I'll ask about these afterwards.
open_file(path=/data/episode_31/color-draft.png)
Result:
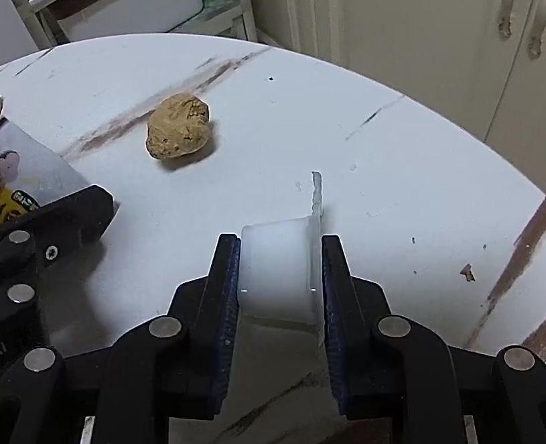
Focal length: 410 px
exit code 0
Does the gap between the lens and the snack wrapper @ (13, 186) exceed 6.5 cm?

Yes

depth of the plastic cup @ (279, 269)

11.4 cm

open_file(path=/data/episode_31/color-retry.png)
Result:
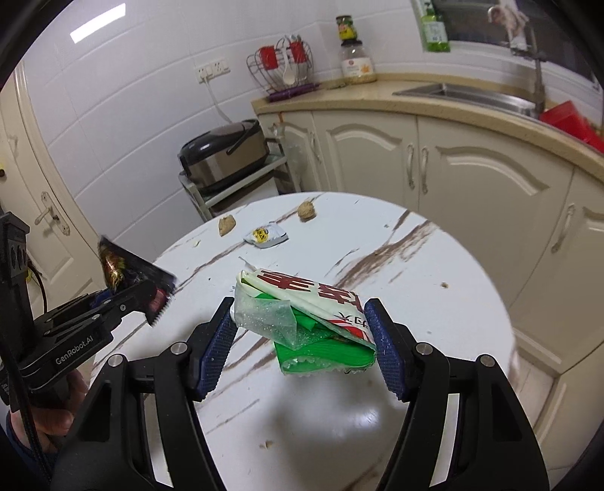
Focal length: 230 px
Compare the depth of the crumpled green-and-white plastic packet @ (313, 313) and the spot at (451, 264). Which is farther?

The spot at (451, 264)

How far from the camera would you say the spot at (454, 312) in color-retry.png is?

17.0 cm

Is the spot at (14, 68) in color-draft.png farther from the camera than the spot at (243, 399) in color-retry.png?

Yes

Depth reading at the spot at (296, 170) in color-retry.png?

98.8 cm

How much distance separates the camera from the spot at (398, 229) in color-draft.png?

13.2 cm

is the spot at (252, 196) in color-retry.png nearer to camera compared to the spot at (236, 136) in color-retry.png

No

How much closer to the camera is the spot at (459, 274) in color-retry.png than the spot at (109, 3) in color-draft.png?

41.9 cm

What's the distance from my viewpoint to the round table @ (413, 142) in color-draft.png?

14.7 cm

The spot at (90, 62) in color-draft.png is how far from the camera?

19.8 cm

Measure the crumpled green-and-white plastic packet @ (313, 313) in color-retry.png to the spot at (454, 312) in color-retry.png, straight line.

16.2 cm

